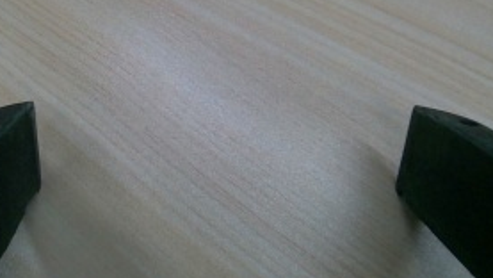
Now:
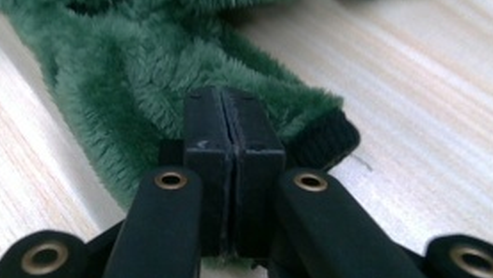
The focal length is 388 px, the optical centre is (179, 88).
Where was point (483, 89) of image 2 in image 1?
[428, 34]
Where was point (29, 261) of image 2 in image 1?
on the gripper
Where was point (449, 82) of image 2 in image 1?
[394, 31]
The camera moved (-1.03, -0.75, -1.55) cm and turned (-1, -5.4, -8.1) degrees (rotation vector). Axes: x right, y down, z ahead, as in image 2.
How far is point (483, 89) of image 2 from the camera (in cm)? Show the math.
Same point in image 1: (428, 34)
Lens distortion: small
With the camera's turn undone = (428, 34) rotated by (1, 5.4, 8.1) degrees = (490, 64)
Disparity in y = 64 - 89 = -25 px
Pixels from centre = 64 - 88 = -24 px
Depth = (focal length × move down - pixels from centre × move ahead) / disparity = (388 × (-0.75) - (-24) × (-1.55)) / (-25) = (-291 - 37.2) / (-25) = -328.2 / (-25) = 13.1 cm
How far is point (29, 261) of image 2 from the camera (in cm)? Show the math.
Same point in image 1: it moves with the camera, so can't triangulate
Depth by eye ≈ 5.4 cm
